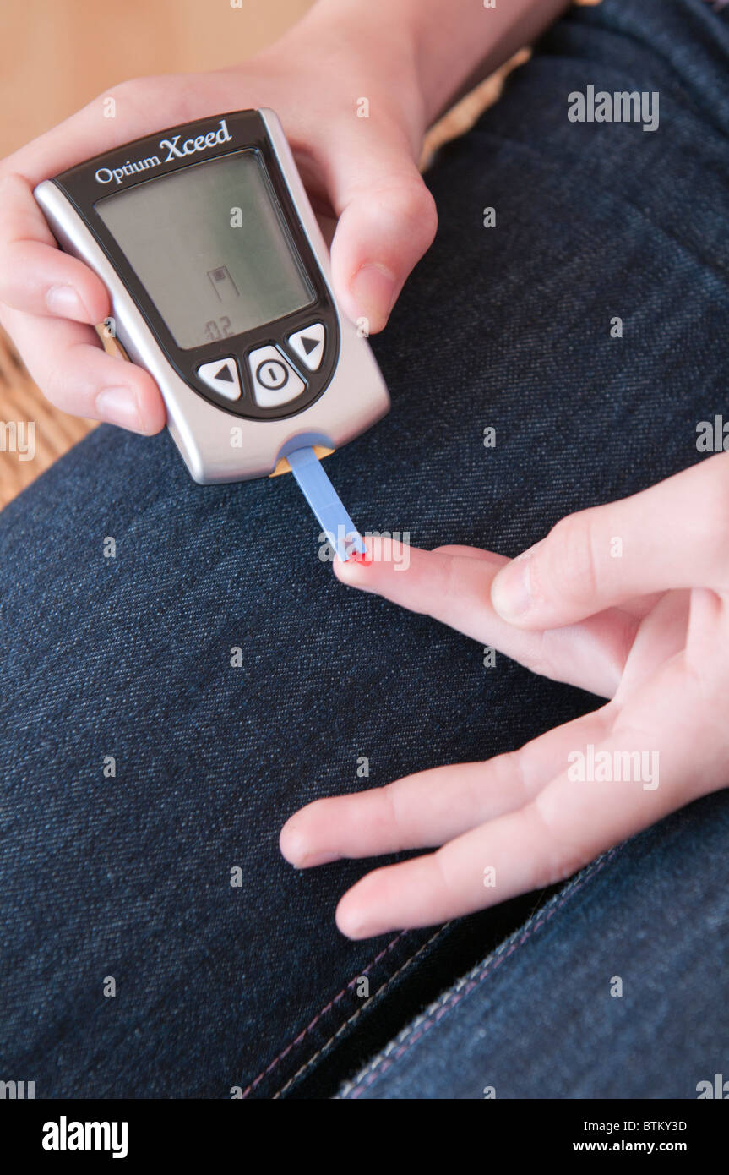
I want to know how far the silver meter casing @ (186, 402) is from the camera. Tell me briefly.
The silver meter casing @ (186, 402) sits 29.2 cm from the camera.
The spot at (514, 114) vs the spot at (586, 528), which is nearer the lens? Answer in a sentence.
The nearer to the camera, of the spot at (514, 114) and the spot at (586, 528), is the spot at (586, 528).
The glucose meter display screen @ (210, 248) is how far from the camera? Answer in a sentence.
In this image, the depth of the glucose meter display screen @ (210, 248) is roughly 30.3 cm.
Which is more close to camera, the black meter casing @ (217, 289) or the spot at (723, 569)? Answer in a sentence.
Between the black meter casing @ (217, 289) and the spot at (723, 569), the one more in the foreground is the spot at (723, 569).
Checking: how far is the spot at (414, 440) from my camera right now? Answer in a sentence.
Along the camera's viewing axis, the spot at (414, 440) is 30.9 cm out.
